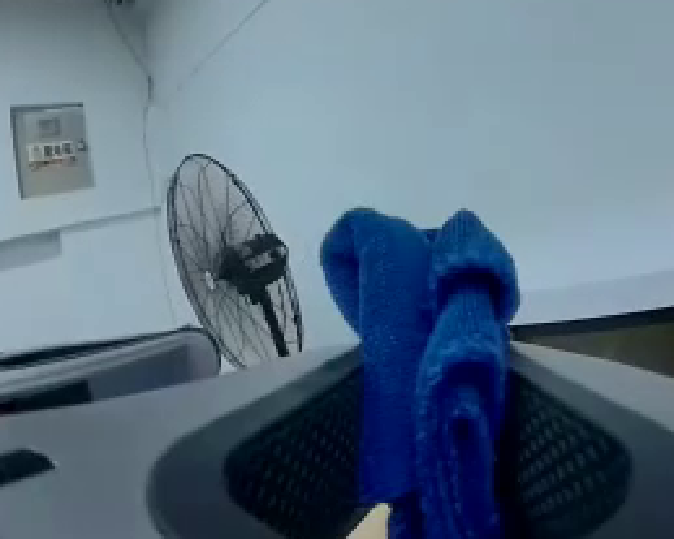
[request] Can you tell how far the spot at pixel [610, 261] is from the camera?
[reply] about 0.365 meters
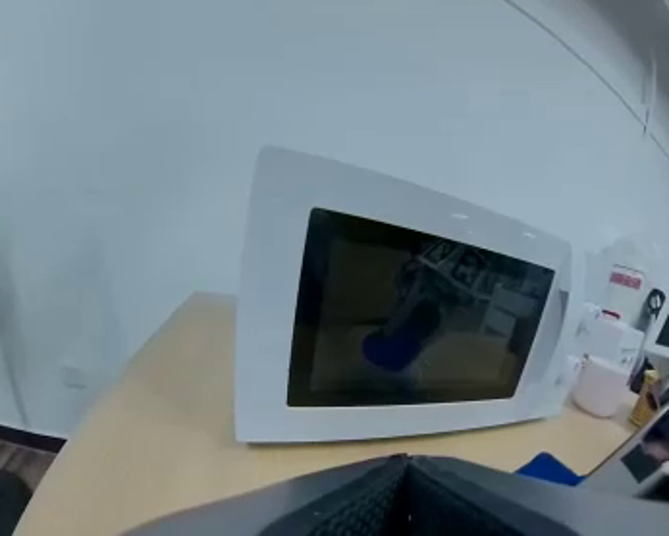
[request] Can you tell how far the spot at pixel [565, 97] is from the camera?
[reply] about 1.079 meters
